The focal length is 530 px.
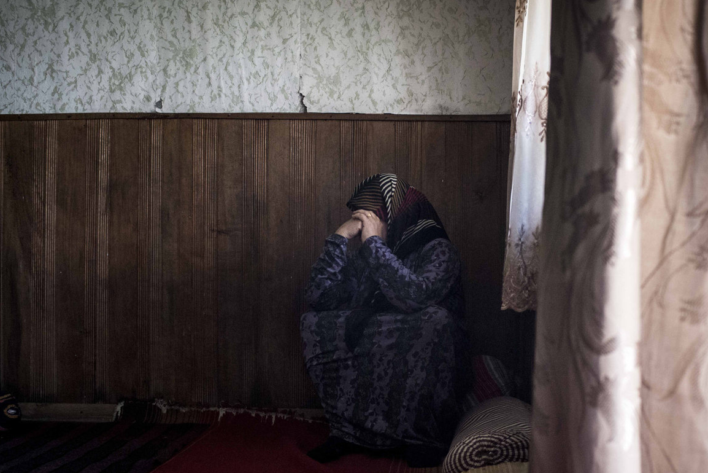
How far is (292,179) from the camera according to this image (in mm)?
2608

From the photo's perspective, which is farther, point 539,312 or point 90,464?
point 90,464

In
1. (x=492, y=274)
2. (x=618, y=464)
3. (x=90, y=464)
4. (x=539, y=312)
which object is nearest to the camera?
(x=618, y=464)

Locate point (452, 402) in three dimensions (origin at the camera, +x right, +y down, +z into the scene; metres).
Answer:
(0.37, 0.63, 1.96)

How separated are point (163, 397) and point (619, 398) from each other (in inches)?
96.1

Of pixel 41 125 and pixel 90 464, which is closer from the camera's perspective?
pixel 90 464

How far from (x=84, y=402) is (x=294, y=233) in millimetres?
1365

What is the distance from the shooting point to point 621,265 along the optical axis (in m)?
0.66

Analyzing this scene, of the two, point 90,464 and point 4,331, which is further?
point 4,331

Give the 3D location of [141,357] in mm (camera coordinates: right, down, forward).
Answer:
(-1066, 610, 2647)

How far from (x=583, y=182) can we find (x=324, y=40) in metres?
2.23

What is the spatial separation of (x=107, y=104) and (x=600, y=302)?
2.74m

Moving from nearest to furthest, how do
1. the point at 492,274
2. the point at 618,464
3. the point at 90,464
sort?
the point at 618,464
the point at 90,464
the point at 492,274

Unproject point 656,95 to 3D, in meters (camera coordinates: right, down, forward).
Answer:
(0.42, -0.20, 0.73)

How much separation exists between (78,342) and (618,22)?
9.08 ft

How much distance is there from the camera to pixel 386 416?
201 cm

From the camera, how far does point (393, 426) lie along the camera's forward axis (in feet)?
6.54

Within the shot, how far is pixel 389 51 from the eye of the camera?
2.64m

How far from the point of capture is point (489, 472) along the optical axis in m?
1.45

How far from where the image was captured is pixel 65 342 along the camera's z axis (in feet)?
8.80

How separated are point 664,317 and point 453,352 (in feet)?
4.34

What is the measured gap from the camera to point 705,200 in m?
0.68

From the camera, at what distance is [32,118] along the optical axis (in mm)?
2752
